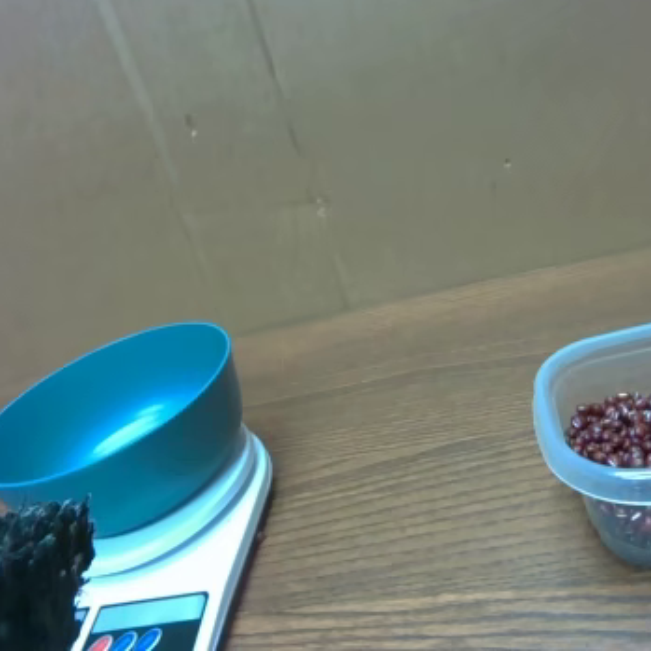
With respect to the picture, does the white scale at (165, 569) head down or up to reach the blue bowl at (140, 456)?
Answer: Up
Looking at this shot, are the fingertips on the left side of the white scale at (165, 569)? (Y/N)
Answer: N
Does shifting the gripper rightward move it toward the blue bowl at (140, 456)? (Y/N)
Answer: N
